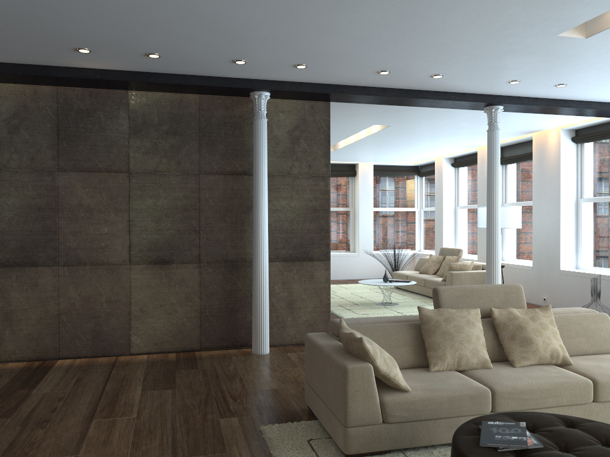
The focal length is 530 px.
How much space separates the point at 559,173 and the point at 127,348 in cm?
719

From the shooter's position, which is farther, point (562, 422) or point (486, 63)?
point (486, 63)

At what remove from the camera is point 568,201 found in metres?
8.76

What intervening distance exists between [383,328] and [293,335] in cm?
248

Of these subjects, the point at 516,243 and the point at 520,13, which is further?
the point at 516,243

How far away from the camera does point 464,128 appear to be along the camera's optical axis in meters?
8.66

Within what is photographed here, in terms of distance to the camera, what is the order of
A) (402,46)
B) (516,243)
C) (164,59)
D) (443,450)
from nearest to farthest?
1. (443,450)
2. (402,46)
3. (164,59)
4. (516,243)

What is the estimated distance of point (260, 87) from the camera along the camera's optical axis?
224 inches

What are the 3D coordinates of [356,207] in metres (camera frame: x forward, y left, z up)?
(13.78, -1.34, 0.54)

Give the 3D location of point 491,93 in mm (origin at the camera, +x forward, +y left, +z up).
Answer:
(6291, -2217, 1614)

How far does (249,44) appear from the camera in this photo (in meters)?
4.57

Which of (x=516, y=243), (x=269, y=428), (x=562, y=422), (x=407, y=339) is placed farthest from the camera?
(x=516, y=243)

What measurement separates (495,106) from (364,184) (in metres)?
7.19

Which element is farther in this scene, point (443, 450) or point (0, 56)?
point (0, 56)

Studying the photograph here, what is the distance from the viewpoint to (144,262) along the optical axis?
5812 millimetres

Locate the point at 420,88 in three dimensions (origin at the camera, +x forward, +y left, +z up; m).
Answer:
(6.06, -1.33, 1.61)

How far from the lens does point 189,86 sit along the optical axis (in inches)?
219

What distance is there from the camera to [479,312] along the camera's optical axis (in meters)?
4.05

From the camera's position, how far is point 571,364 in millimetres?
3915

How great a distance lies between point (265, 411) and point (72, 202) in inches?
125

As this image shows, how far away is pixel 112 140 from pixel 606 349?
5.13 metres

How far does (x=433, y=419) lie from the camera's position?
131 inches

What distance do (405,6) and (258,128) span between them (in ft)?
7.98
